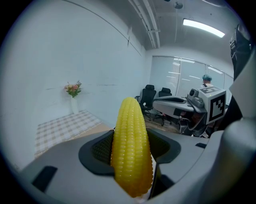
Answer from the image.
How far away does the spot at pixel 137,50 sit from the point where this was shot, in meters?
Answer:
roughly 1.355 meters
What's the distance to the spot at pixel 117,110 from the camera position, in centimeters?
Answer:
roughly 125.9 centimeters
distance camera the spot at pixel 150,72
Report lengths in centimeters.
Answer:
roughly 203.5 centimeters
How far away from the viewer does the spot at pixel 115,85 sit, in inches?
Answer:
roughly 41.0 inches
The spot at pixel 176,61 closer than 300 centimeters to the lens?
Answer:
yes
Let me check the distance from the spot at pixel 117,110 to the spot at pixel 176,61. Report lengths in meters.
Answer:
roughly 2.447 meters
